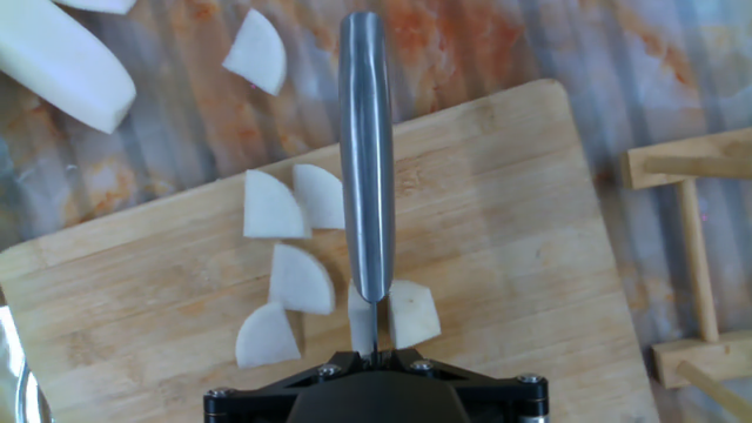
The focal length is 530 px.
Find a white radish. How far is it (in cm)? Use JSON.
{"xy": [264, 346], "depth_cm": 29.9}
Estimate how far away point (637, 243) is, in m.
0.302
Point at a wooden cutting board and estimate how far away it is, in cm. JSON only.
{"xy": [134, 289], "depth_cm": 30.3}
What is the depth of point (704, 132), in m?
0.295
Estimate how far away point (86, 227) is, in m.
0.302
